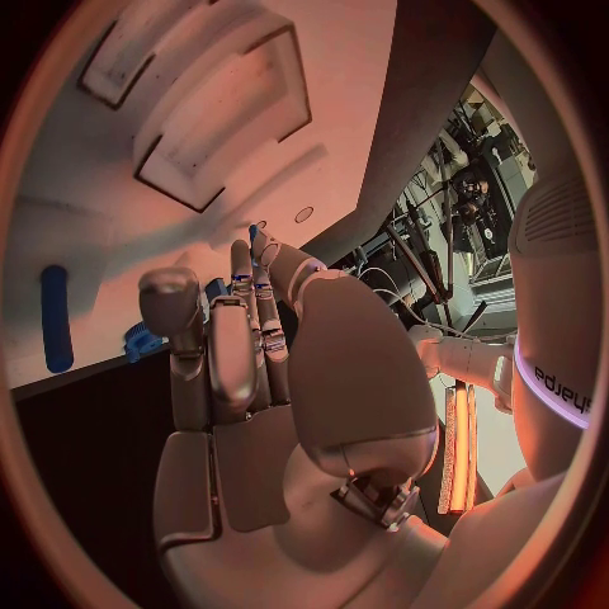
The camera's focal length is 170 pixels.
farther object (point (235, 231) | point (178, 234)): Point (235, 231).
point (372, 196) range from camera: 251 millimeters.
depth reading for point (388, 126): 112 millimeters.
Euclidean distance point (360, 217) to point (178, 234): 325 millimeters.
